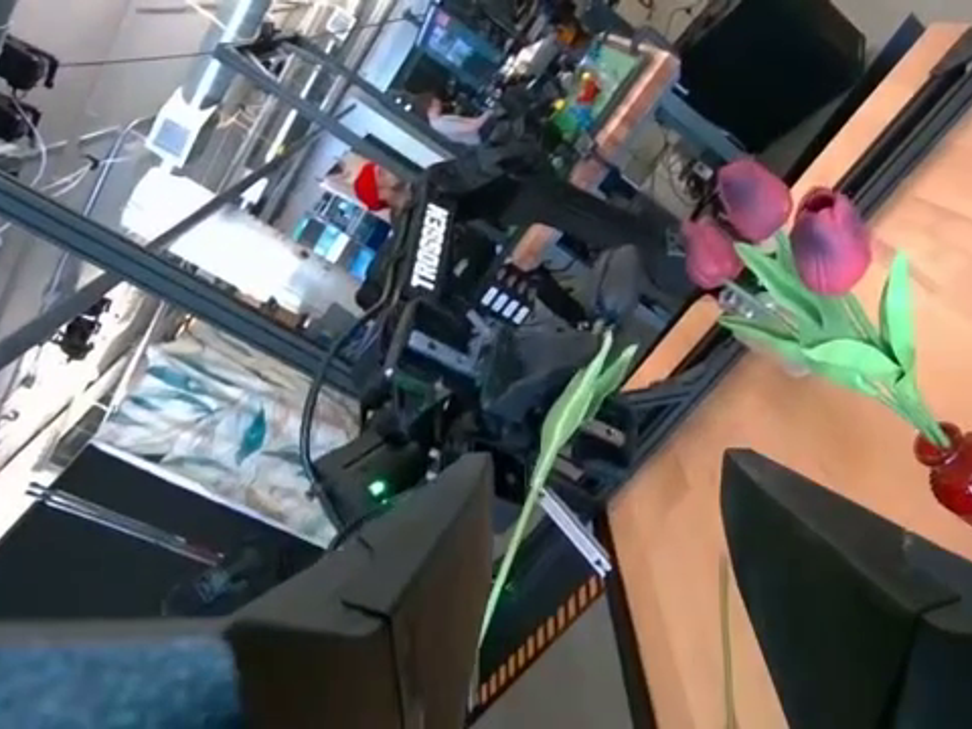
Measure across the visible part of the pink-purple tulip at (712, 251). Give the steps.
True size ~ 4.2 cm
Edges: (709, 218), (717, 287)
Size in pixels = sqrt((717 - 709)**2 + (287 - 218)**2) = 69 px
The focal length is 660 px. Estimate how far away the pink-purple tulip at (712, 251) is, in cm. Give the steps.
Distance = focal length * true size / size in pixels = 660 * 4.2 / 69 = 40.2 cm
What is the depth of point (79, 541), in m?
2.46
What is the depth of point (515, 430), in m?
0.41
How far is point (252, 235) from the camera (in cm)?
479.4
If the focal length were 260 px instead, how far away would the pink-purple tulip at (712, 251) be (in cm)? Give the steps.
Distance = focal length * true size / size in pixels = 260 * 4.2 / 69 = 15.8 cm
